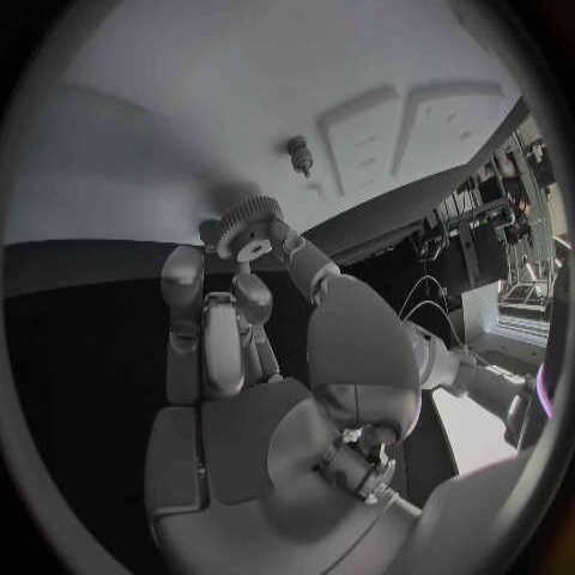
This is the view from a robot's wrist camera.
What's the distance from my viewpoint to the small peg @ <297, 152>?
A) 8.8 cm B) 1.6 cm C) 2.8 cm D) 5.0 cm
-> A) 8.8 cm
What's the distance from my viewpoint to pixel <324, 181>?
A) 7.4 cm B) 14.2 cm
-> B) 14.2 cm
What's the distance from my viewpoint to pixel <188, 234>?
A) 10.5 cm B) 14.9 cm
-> B) 14.9 cm
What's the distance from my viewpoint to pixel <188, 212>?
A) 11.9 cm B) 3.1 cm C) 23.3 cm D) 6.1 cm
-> A) 11.9 cm
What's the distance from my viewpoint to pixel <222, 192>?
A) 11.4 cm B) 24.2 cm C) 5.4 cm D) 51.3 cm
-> A) 11.4 cm
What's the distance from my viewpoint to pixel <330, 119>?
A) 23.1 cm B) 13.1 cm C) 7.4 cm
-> C) 7.4 cm
